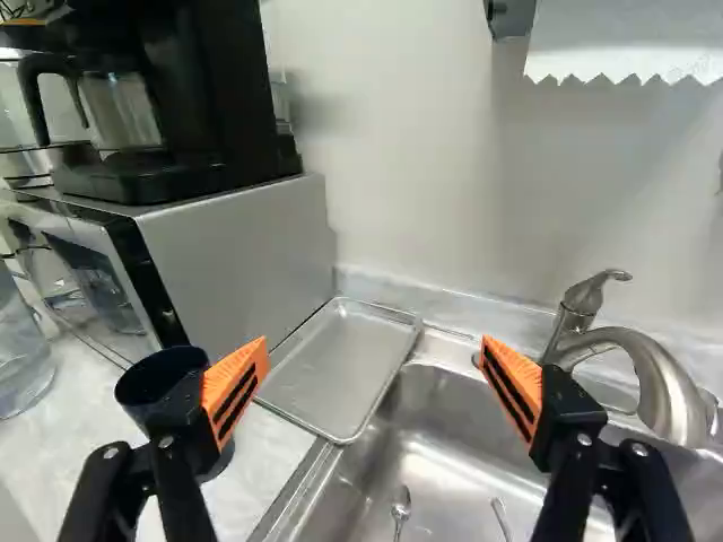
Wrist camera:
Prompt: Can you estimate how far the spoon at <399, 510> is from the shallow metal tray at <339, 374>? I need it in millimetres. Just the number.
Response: 267

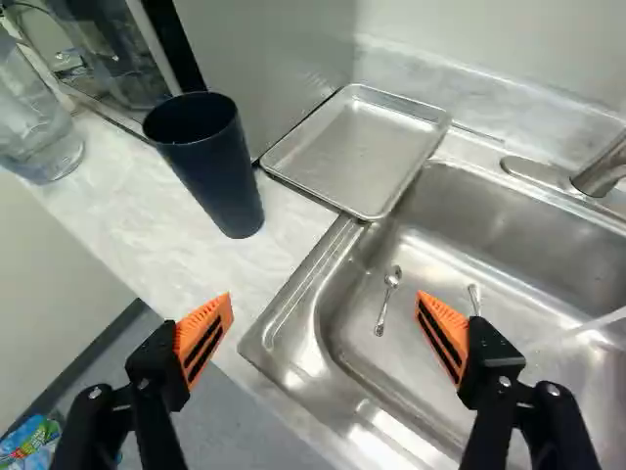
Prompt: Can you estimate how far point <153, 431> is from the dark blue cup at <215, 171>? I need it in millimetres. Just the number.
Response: 210

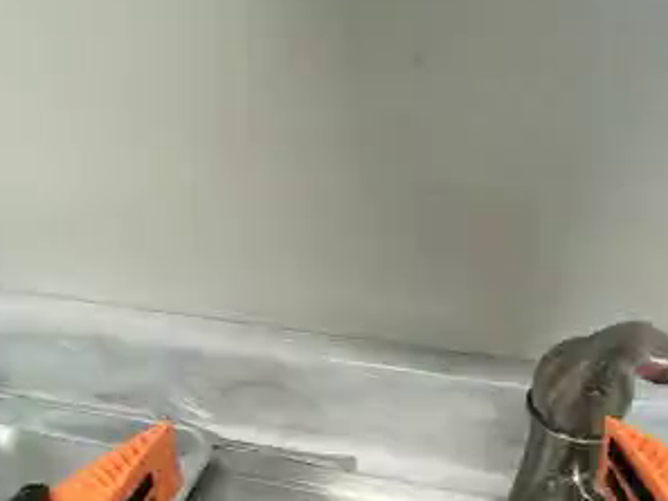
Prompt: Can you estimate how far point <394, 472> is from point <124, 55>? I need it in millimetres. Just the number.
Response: 347

